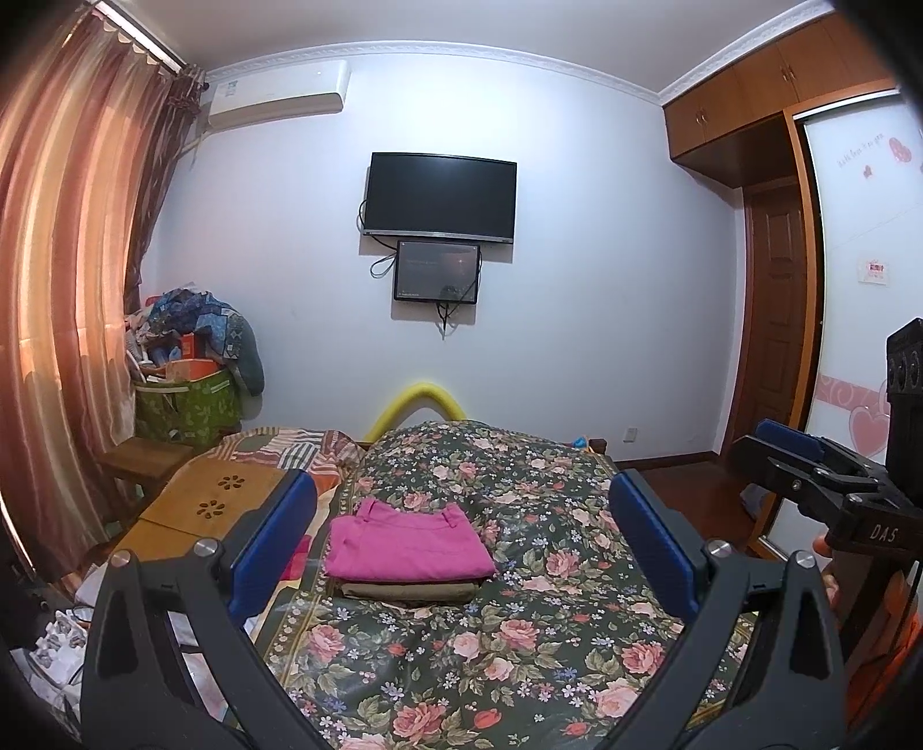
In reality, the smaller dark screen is 0.39 m wide.
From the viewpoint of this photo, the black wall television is 1.55 m away.
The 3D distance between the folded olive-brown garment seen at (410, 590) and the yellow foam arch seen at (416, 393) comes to 1.35 m.
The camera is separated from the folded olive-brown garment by 0.44 m.
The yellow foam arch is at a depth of 1.77 m.
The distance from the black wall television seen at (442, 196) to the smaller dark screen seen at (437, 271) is 0.37 m.
